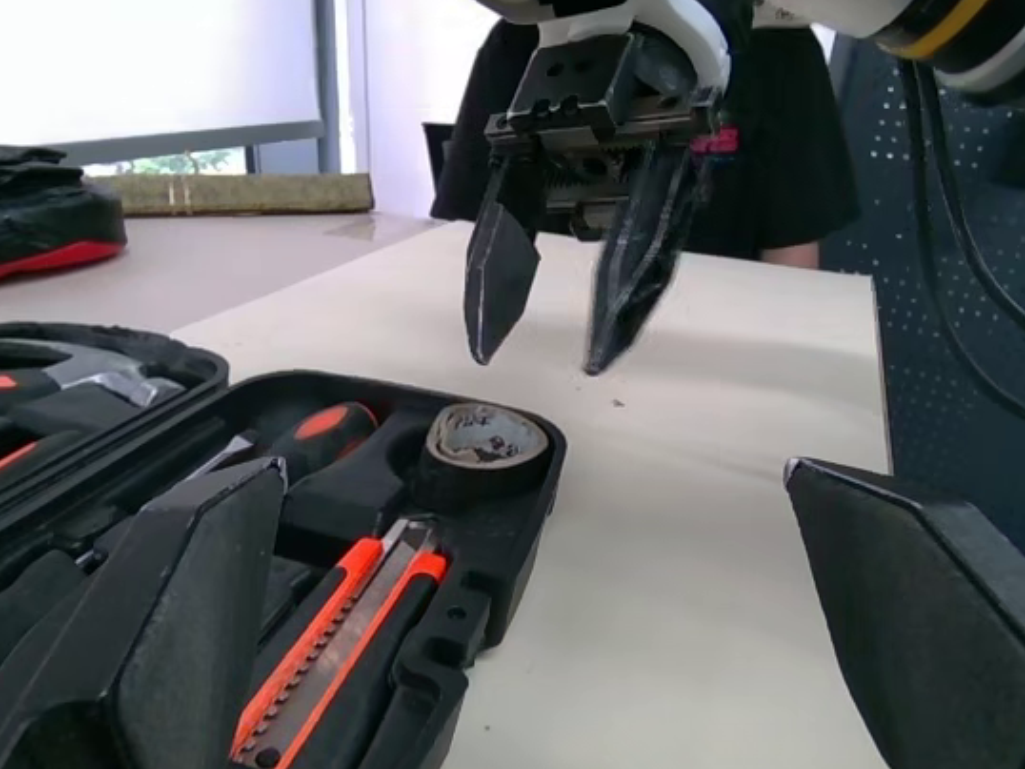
[request] The dark tape roll width, in inches? Answer in JSON.
[reply] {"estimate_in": 1.6}
[request] Estimate the camera's range to the dark tape roll. I need it in inches. Answer in JSON.
[reply] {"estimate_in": 10.3}
